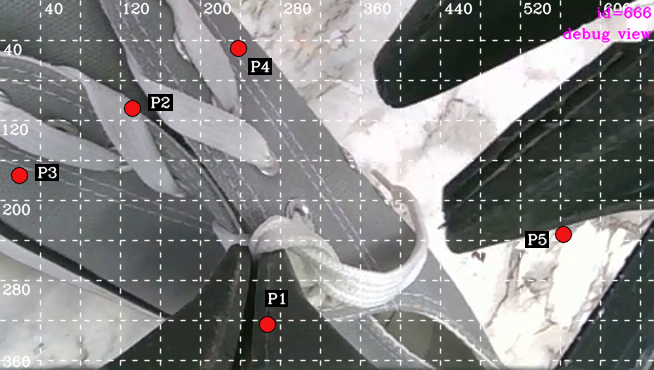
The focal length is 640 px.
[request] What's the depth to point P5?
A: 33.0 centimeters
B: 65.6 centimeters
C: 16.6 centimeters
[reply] A
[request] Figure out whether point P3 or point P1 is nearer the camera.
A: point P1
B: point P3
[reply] A
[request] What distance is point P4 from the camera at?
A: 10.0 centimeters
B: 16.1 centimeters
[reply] B
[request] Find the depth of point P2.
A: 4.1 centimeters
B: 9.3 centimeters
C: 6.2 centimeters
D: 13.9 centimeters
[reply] D
